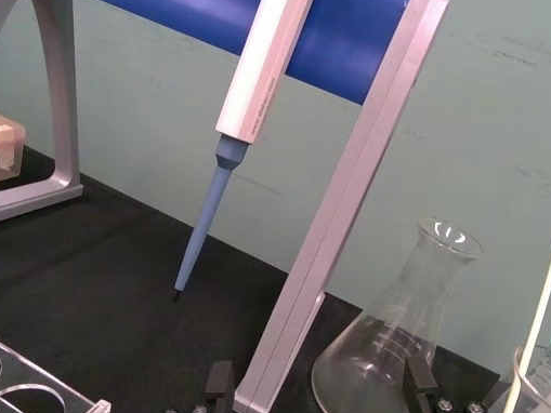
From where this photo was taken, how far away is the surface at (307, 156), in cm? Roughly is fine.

about 68 cm

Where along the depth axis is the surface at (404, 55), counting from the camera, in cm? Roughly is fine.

about 24 cm

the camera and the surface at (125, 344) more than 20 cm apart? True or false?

true

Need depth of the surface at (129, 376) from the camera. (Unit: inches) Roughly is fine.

about 11 in

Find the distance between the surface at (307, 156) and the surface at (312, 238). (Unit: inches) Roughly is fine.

about 17 in

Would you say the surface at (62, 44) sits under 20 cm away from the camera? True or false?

false

